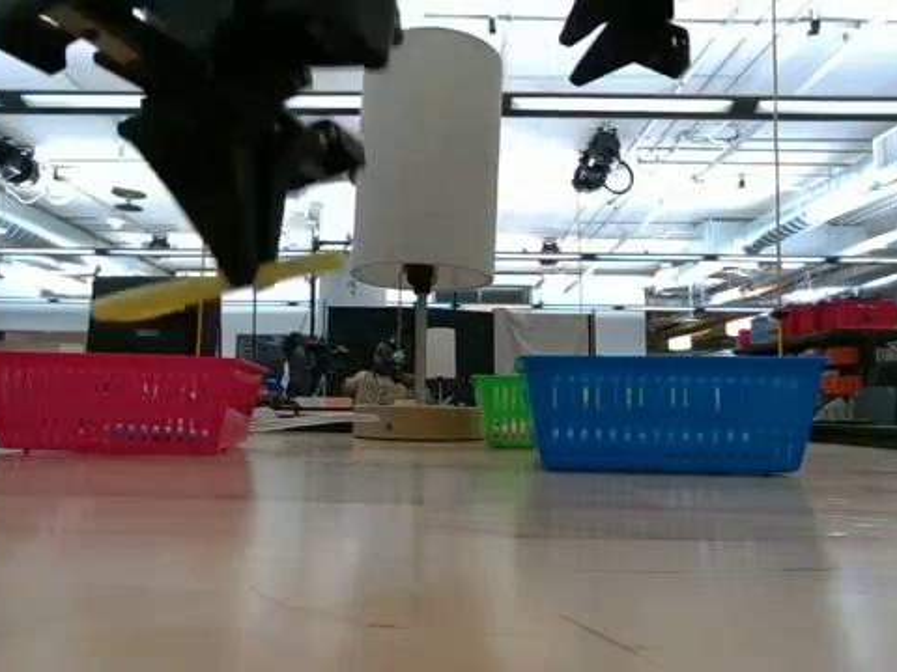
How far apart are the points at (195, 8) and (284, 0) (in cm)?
4.3
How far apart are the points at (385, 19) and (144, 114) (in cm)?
10.8
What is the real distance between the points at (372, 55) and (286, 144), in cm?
5.5
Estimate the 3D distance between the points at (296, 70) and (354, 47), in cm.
3.5
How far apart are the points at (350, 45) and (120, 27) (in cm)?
9.1
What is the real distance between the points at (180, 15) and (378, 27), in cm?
8.3
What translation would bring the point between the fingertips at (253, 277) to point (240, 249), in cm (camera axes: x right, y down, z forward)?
-0.3, -1.1, -0.8
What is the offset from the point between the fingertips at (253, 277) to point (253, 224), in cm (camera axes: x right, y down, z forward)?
0.2, -2.1, -0.6
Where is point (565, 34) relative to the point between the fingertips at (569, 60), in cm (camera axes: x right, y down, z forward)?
-0.7, -0.9, -2.0
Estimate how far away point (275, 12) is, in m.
0.24
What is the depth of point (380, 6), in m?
0.26
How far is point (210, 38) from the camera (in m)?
0.23
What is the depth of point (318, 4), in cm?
23.2
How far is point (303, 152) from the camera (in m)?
0.29
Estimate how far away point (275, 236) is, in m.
0.27
